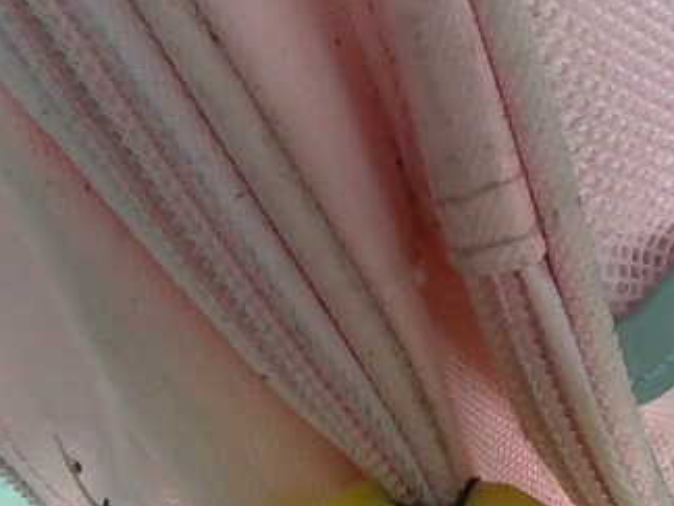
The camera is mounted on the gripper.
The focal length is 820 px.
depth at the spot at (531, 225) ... 0.09 meters
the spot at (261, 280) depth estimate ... 0.08 meters
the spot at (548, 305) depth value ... 0.09 meters
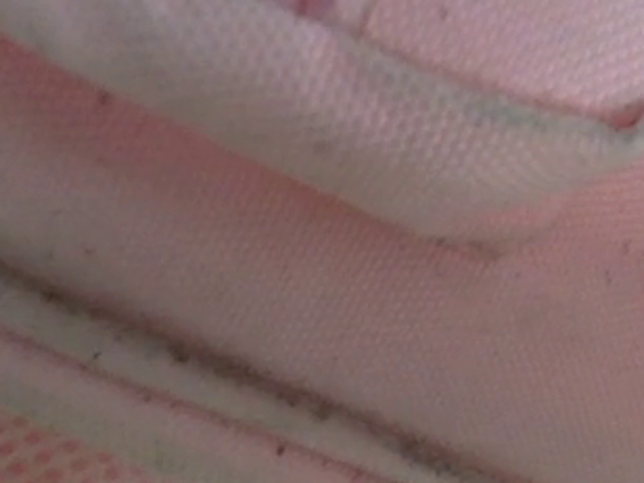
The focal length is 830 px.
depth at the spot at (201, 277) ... 0.13 meters
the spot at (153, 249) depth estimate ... 0.13 meters
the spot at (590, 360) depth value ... 0.14 meters
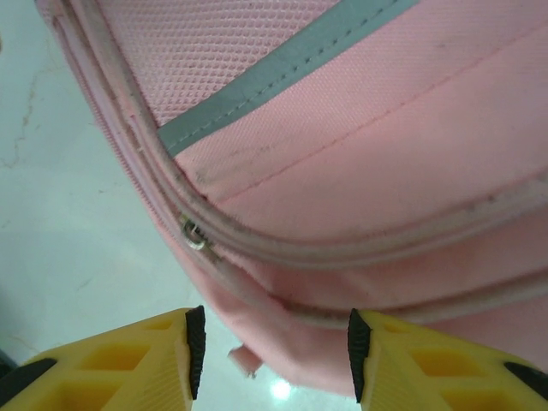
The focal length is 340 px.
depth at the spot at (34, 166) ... 0.29 meters
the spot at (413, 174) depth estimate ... 0.09 meters
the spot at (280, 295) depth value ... 0.12 meters
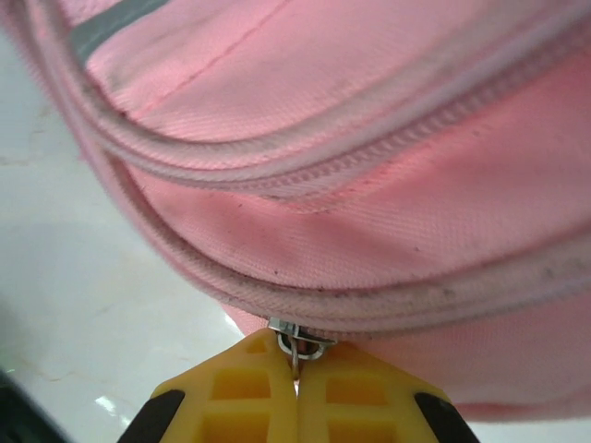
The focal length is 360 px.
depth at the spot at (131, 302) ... 0.24 meters
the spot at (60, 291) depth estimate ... 0.26 meters
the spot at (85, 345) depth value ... 0.26 meters
